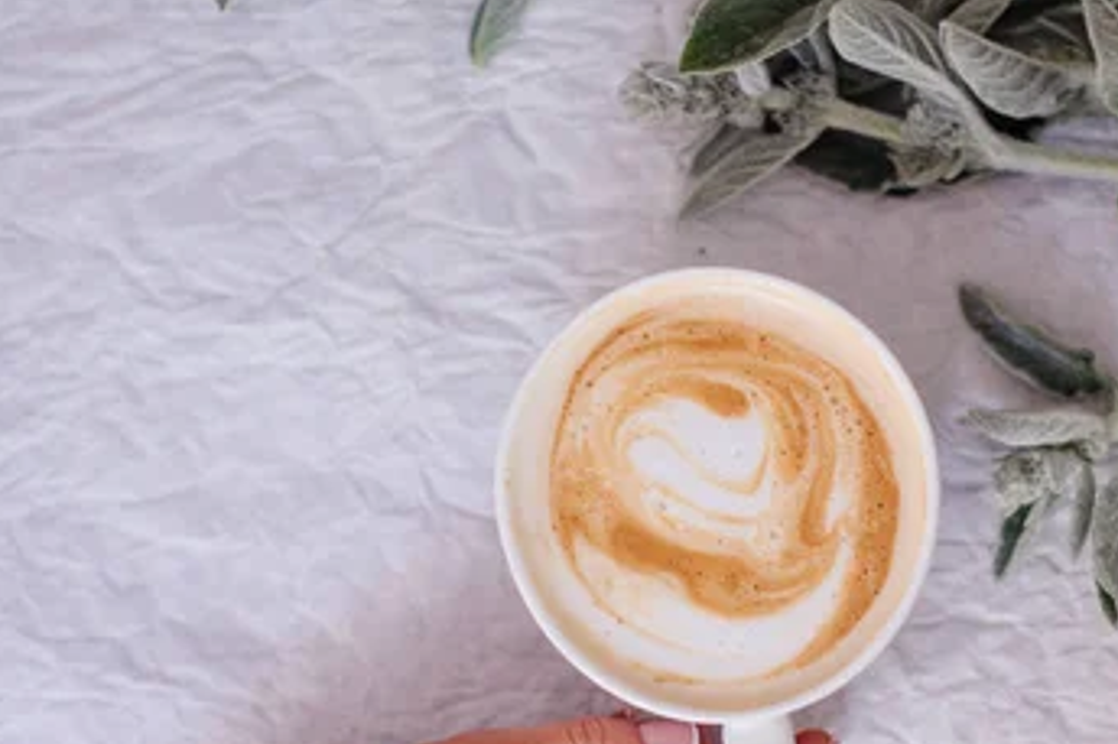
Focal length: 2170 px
**Question:** 51 millimetres: is the cappuccino seen at <719, 492> wider than that?
**Answer:** yes

**Question:** What's the grasp width for the cup rim seen at <596, 667>? A rough figure will do.
**Answer:** Best guess: 95 millimetres.

**Question:** Q: distance between the white ceramic cup seen at <762, 716> and the cappuccino seen at <719, 492>? A rough figure will do.
**Answer:** Around 48 millimetres, point to point.

